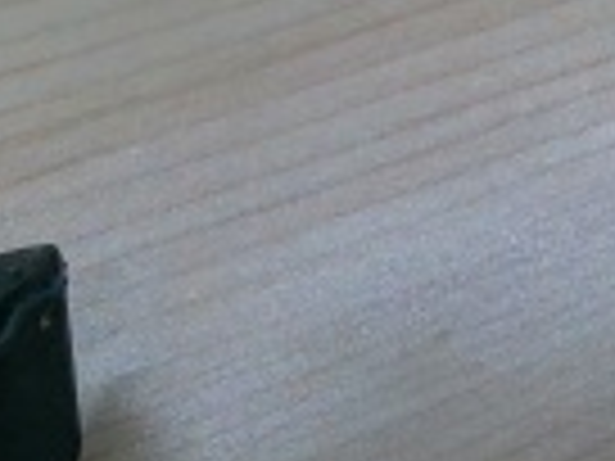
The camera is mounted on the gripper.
Going straight from the surface at (323, 286) to the surface at (504, 300) covers 2 centimeters.
The depth at the surface at (422, 309) is 11 centimeters.
The estimated depth of the surface at (504, 300) from the camera is 11 centimeters.
